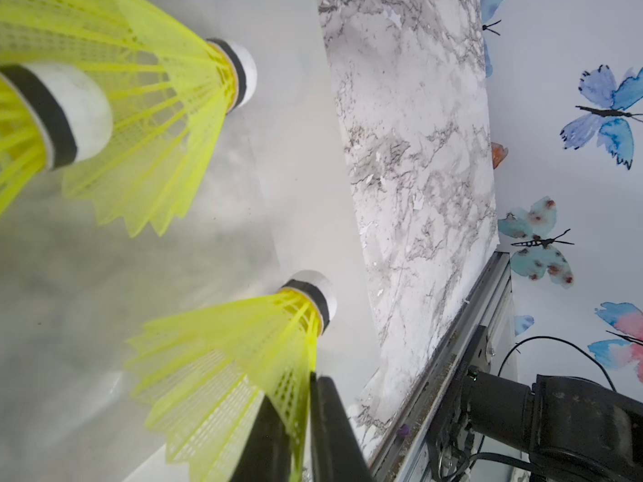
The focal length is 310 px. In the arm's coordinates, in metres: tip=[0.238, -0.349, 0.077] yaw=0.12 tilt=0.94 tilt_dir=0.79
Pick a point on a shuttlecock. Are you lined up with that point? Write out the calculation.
Shuttlecock: pixel (17, 112)
Spot straight below the gripper: (202, 343)
Error right in the picture ~ -0.066 m
Error up in the picture ~ 0.069 m
Picture right, in the arm's axes = (cos(yaw), sin(yaw)) = (cos(0.12), sin(0.12)) = (0.993, 0.120)
Picture up, in the arm's axes = (-sin(yaw), cos(yaw)) = (-0.120, 0.993)
Move = error right * picture right + error up * picture up = -0.066 * (0.993, 0.120) + 0.069 * (-0.120, 0.993) = (-0.074, 0.061) m
New position = tip + move = (0.238, -0.349) + (-0.074, 0.061) = (0.164, -0.288) m
Distance to move = sqrt((-0.074)**2 + 0.061**2) = 0.096 m
Lined up (within 0.02 m)? 0.096 >= 0.02, so no
